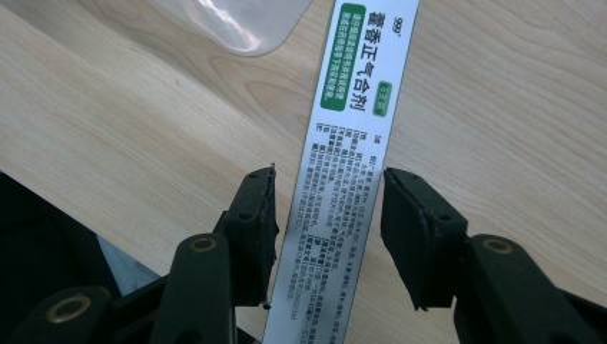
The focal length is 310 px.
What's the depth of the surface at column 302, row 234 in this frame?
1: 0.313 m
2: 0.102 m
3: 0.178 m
2: 0.102 m
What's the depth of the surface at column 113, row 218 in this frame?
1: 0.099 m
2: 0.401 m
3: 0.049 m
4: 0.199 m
4: 0.199 m
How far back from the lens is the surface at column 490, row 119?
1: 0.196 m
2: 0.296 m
1: 0.196 m
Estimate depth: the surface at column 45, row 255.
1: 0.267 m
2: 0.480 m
1: 0.267 m
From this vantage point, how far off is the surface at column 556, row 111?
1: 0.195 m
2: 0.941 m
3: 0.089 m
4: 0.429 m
1: 0.195 m
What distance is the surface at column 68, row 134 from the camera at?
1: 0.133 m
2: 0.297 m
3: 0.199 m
3: 0.199 m
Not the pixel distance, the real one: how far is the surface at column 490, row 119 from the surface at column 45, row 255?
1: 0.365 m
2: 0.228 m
1: 0.365 m
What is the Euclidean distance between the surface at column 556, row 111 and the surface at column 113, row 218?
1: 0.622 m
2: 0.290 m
2: 0.290 m
